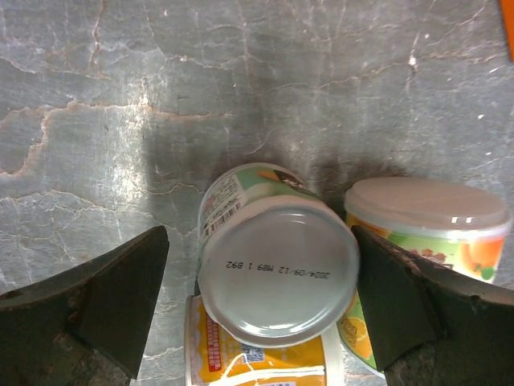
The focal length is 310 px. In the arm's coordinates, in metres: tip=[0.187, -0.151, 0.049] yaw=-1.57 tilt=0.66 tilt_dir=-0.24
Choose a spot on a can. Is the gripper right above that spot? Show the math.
Can: at (279, 269)
Going straight down, the gripper lands at: (256, 233)
Offset right in the image ~ 0.003 m
Offset up in the image ~ -0.002 m
Image right, in the arm's axes = (cos(yaw), sin(yaw)) = (cos(-1.57), sin(-1.57)) = (0.001, -1.000)
Image up, in the arm's axes = (-sin(yaw), cos(yaw)) = (1.000, 0.001)
Move = offset right * image right + offset up * image up = 0.003 * (0.001, -1.000) + (-0.002) * (1.000, 0.001) = (-0.002, -0.003) m
Goal = tip + move = (0.187, -0.151) + (-0.002, -0.003) = (0.185, -0.154) m
Distance to move = sqrt((-0.002)**2 + (-0.003)**2) = 0.004 m
Lined up (within 0.02 m)? 0.004 < 0.02, so yes
